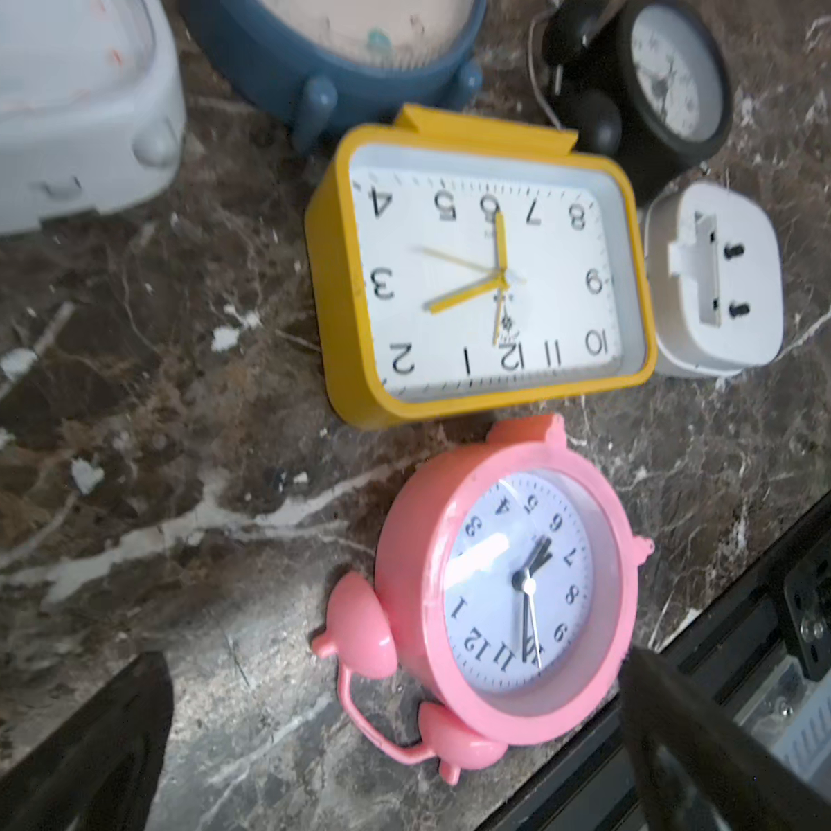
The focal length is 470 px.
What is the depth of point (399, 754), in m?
0.186
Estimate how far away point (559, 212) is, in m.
0.211
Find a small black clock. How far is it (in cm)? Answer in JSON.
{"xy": [642, 93], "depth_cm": 21.3}
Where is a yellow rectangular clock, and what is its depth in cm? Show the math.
Position in the image: (480, 287)
Endpoints: (452, 114), (498, 406)
Apparent span = √((498 - 452)² + (406 - 114)²) = 296 px
Physical span ≈ 10.5 cm
Distance from the camera = focal length · physical span / apparent span = 470 · 10.5 / 296 = 16.7 cm
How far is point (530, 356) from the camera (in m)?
0.197
